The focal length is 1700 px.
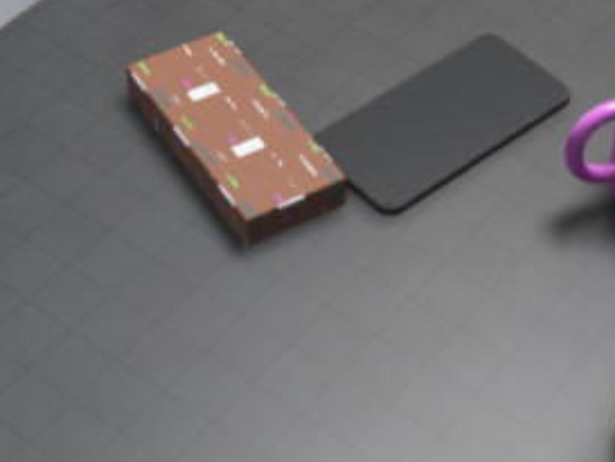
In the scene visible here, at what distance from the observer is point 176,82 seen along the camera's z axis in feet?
3.166

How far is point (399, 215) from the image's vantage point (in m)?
0.930

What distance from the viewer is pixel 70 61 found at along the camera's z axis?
3.305 feet

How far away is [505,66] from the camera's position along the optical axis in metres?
1.001

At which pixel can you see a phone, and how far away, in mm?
(440, 122), 968 mm
